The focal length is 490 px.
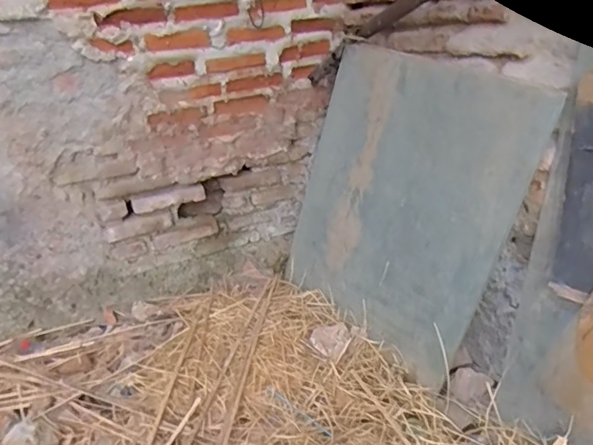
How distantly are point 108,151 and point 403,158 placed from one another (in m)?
0.804

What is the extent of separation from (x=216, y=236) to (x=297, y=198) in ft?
0.981

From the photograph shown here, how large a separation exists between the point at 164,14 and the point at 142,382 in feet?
3.174

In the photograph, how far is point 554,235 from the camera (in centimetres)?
97.1

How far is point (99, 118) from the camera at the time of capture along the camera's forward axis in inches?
52.74

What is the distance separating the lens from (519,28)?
1.095 metres

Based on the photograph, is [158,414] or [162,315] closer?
[158,414]

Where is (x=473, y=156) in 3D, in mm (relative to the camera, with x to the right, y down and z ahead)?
(396, -147, 1099)

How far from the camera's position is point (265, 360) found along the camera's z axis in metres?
1.251

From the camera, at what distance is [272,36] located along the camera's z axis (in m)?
1.497

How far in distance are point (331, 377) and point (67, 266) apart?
81.0 cm

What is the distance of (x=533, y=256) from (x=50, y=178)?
1212mm

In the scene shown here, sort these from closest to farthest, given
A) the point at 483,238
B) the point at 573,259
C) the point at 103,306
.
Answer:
1. the point at 573,259
2. the point at 483,238
3. the point at 103,306

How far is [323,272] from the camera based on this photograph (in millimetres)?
1535

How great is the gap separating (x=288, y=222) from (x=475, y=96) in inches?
30.60

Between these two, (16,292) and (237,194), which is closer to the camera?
(16,292)

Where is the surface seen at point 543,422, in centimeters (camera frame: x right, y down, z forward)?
(49.2, 39.7, 98.2)

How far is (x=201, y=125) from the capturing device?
1.461 meters

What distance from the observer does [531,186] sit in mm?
1004

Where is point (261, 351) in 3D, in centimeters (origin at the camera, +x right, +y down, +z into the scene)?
(-9.1, 33.4, 128.2)

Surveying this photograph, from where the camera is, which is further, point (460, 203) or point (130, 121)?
point (130, 121)

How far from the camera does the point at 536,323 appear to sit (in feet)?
3.355

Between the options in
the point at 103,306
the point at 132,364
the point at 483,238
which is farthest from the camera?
the point at 103,306
